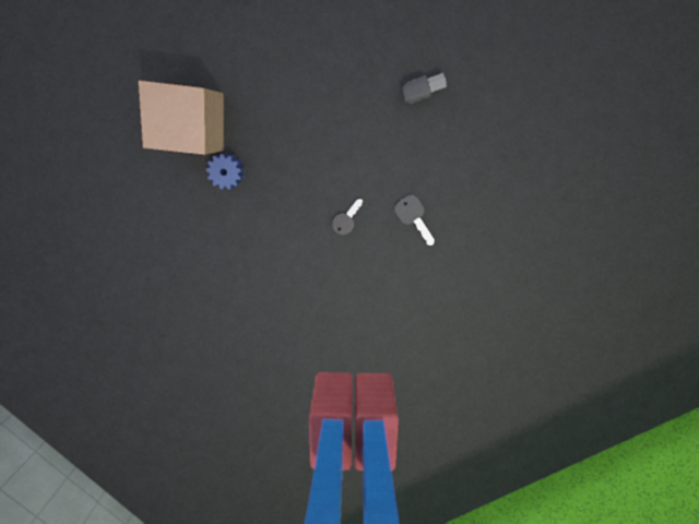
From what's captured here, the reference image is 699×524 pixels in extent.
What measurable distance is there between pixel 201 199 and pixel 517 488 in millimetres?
549

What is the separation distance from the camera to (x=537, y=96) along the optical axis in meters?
0.356

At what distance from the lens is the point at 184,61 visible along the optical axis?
344 mm

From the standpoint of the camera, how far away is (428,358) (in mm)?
452

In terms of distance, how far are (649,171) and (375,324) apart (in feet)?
1.043

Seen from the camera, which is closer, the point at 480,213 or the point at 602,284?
the point at 480,213

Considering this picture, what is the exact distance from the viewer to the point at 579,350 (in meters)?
0.450

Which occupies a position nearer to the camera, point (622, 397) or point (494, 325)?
point (494, 325)

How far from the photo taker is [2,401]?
46.8 cm

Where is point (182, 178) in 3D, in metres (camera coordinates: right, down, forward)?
(-0.165, -0.083, 0.379)

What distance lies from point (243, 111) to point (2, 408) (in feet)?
1.620

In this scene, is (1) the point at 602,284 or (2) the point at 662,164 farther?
(1) the point at 602,284

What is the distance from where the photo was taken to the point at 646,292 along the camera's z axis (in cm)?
42.5

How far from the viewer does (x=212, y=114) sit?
13.00 inches

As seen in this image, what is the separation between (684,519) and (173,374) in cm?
62.8

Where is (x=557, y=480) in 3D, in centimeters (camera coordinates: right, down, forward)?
(30.7, 32.3, 56.6)

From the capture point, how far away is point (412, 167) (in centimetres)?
37.7
